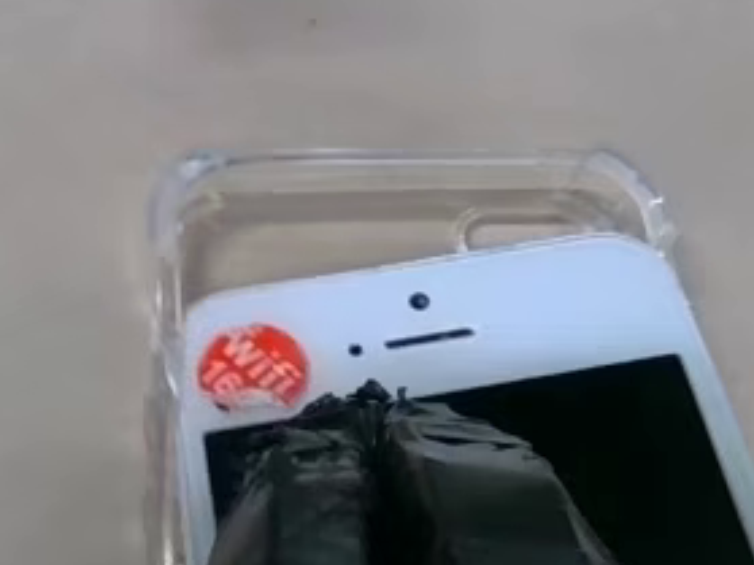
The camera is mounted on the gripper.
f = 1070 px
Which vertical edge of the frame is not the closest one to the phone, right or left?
left
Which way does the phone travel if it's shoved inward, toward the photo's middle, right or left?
left
